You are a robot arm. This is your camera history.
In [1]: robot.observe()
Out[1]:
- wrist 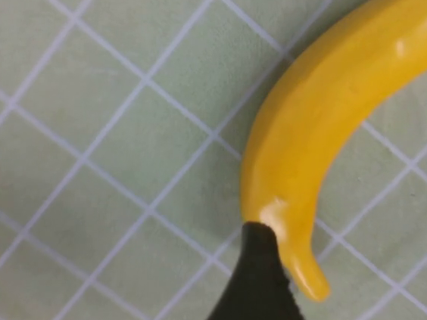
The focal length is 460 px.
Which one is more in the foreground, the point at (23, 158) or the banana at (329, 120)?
The banana at (329, 120).

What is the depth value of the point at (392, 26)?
167 millimeters.

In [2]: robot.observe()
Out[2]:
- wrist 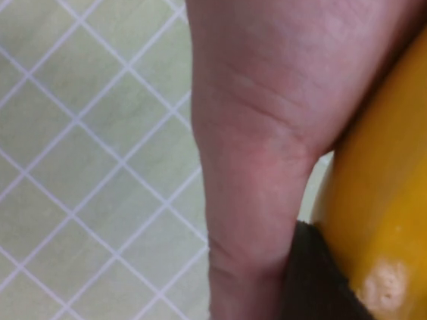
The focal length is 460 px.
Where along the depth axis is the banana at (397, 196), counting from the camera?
86 millimeters.

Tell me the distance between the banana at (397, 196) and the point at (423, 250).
12 millimeters.

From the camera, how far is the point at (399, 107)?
86 millimeters.

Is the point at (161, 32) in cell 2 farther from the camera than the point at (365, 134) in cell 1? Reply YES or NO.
YES.

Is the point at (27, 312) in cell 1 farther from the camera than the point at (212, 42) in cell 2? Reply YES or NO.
YES.

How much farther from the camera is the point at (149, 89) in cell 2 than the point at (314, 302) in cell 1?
73 millimeters.

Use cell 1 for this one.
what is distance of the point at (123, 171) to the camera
220 millimeters.

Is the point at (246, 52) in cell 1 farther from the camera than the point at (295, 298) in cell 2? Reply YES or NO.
YES.

